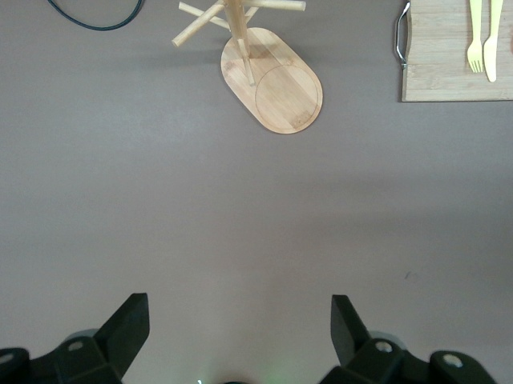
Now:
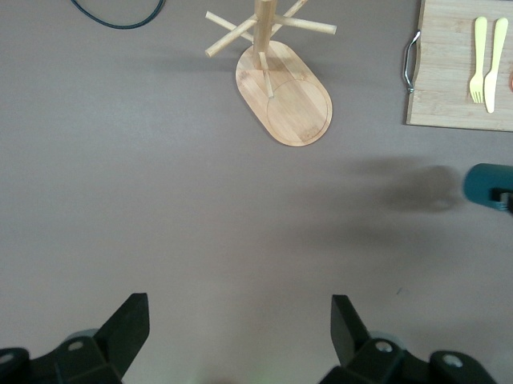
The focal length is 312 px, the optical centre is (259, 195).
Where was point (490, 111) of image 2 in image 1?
[492, 80]
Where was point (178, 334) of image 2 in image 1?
[185, 330]
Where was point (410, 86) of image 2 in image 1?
[403, 60]
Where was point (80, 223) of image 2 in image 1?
[82, 226]
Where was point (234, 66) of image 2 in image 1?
[219, 57]
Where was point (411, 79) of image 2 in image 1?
[404, 54]
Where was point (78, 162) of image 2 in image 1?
[75, 166]
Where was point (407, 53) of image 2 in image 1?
[398, 26]
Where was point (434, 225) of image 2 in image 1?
[440, 204]
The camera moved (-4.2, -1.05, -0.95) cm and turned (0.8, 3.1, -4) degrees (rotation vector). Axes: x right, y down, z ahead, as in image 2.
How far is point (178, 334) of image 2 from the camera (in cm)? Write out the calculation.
Same point in image 1: (185, 330)
Lens distortion: small
Without the rotation = (185, 330) rotated by (-0.8, -3.1, 4) degrees = (157, 331)
Shift in x = 157 − 178 = -21 px
Pixels from centre = 157 − 259 = -102 px
Depth = (focal length × move right − pixels from centre × move ahead) ÷ shift = (312 × (-4.2) − (-102) × (-0.95)) ÷ (-21) = (-1310.4 − 96.9) ÷ (-21) = -1407.3 ÷ (-21) = 67.0 cm
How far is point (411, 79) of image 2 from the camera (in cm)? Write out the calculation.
Same point in image 1: (404, 54)
Lens distortion: small
Without the rotation = (404, 54) rotated by (-0.8, -3.1, 4) degrees = (392, 72)
Shift in x = 392 − 411 = -19 px
Pixels from centre = 392 − 259 = 133 px
Depth = (focal length × move right − pixels from centre × move ahead) ÷ shift = (312 × (-4.2) − 133 × (-0.95)) ÷ (-19) = (-1310.4 − (-126.35)) ÷ (-19) = -1184.05 ÷ (-19) = 62.3 cm
